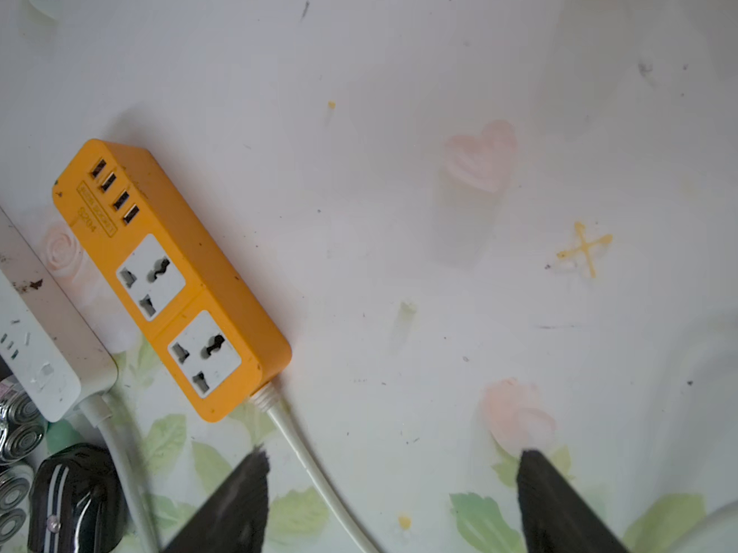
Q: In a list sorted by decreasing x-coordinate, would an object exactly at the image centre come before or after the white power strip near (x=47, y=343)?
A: before
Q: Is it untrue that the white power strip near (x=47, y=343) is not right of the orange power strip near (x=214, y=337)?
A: no
